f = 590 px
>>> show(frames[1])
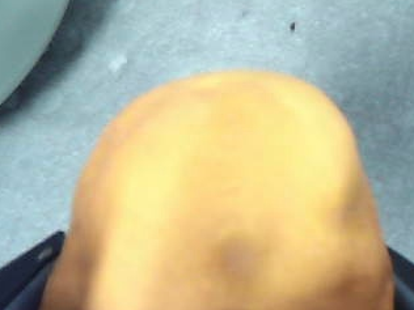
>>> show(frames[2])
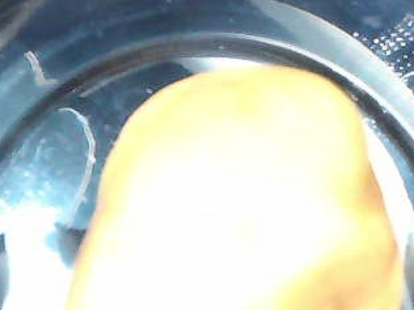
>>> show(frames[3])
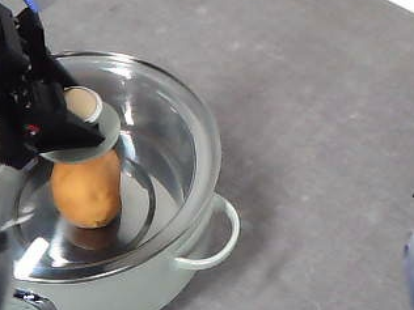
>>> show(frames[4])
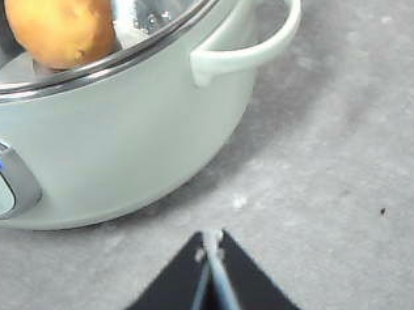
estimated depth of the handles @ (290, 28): 280 mm
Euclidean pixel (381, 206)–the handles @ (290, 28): 140 mm
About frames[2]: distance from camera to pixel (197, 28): 164 mm
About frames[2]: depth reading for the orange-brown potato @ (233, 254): 93 mm
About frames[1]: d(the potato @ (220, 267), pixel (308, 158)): 22 mm
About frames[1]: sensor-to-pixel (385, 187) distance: 267 mm
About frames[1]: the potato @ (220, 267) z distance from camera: 80 mm
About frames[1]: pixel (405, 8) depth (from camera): 277 mm
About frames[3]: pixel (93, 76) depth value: 555 mm
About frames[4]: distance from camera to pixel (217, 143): 349 mm
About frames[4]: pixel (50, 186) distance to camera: 297 mm
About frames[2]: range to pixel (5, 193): 166 mm
